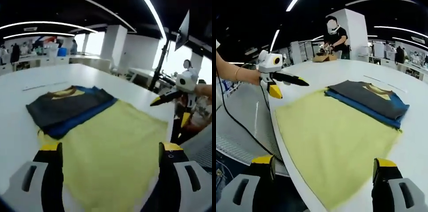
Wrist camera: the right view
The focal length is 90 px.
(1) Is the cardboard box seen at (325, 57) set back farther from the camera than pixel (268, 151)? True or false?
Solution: True
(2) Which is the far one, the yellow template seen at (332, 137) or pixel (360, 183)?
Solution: I think the yellow template seen at (332, 137).
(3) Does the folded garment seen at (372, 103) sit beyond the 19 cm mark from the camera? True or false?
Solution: True
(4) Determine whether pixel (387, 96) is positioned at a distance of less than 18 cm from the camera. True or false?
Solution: False
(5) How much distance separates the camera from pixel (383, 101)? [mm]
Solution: Roughly 283 mm from the viewpoint.
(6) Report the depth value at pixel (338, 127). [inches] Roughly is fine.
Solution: Depth: 9 in.
